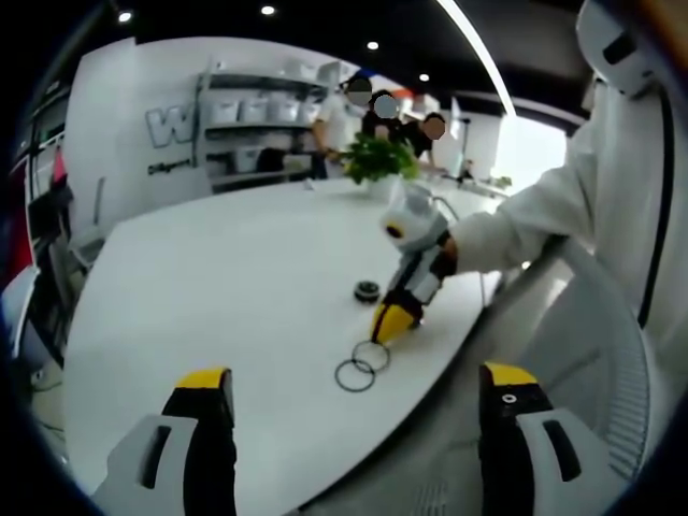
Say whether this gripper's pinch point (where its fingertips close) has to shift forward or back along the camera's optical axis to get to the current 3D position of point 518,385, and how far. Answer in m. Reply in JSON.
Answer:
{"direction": "back", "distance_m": 0.042}

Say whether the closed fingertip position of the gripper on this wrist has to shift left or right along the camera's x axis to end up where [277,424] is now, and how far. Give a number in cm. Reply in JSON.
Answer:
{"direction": "left", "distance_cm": 7.3}

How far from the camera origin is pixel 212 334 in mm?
255

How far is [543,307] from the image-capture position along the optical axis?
0.703 feet

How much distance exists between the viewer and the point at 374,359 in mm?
255

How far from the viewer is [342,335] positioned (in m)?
0.286

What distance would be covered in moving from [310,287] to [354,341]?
0.133 m

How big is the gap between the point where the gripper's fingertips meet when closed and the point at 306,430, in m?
0.120

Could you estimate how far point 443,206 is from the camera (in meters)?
1.024

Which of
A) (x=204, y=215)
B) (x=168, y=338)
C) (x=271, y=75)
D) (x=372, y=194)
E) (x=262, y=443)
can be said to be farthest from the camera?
(x=271, y=75)

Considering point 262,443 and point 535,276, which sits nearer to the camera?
point 262,443

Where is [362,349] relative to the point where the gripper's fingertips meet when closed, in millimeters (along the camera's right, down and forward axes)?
(11, 48, 152)

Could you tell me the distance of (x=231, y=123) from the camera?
5.165 ft

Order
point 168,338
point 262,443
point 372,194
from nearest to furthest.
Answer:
1. point 262,443
2. point 168,338
3. point 372,194

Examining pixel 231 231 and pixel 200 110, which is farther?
pixel 200 110

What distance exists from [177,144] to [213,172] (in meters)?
0.575

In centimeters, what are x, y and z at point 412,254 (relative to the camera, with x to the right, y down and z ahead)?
(8.3, -1.3, 30.5)

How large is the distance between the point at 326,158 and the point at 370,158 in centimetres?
75.7

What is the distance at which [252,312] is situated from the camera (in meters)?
0.307

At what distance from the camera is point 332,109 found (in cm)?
143.8

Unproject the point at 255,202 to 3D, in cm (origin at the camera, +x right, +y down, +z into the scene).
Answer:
(-39.4, -25.0, 85.8)

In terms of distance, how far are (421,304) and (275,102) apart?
7.723 ft

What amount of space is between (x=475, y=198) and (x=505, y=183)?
9.104 feet

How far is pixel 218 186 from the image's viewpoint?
82.79 inches

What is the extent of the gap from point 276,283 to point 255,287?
0.126 ft

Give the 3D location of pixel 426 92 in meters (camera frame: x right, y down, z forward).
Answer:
(1.572, -3.577, 3.627)

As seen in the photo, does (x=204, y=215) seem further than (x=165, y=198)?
No
